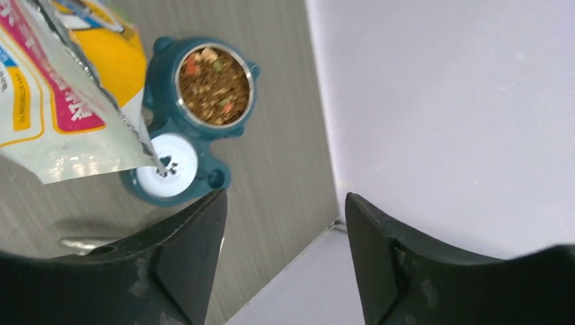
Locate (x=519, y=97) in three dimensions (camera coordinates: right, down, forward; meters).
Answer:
(0.391, -0.112, 0.491)

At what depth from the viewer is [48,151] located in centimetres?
17.0

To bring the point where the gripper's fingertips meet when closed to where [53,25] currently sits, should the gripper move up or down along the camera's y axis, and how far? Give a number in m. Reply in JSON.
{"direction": "up", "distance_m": 0.087}

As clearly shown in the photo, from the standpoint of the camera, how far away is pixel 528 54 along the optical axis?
1.520 feet

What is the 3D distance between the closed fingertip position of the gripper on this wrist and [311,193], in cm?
57.8

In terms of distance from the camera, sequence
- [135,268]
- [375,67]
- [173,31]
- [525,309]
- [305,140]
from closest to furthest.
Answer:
1. [525,309]
2. [135,268]
3. [173,31]
4. [375,67]
5. [305,140]

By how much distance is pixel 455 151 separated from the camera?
59.0 centimetres

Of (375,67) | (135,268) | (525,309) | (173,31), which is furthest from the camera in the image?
(375,67)

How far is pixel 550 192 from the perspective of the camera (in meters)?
0.516

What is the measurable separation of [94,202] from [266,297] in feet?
1.344

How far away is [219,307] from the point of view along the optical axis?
1.802 ft

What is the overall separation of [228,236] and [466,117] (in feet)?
1.647

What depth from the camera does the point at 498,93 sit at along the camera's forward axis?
508 mm

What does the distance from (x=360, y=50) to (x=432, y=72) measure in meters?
0.156

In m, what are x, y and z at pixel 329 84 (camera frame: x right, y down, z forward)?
(0.098, -0.189, 0.705)

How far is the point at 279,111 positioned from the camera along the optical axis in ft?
1.996

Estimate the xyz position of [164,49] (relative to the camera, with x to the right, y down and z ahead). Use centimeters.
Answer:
(-17.3, -15.9, 40.5)

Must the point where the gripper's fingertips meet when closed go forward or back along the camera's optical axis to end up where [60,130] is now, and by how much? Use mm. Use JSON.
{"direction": "forward", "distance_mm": 22}

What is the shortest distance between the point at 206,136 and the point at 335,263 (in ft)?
1.563

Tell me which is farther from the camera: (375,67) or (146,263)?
(375,67)

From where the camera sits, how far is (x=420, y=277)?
0.065 meters

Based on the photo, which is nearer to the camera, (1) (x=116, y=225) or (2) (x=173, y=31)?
(1) (x=116, y=225)

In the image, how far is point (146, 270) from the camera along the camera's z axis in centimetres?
6.8

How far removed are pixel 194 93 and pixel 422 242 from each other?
14.91 inches

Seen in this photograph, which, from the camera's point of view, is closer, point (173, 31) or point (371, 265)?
point (371, 265)

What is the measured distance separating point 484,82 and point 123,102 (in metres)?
0.567

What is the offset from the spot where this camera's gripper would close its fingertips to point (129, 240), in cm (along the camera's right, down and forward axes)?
(-4.3, 0.6, -6.5)
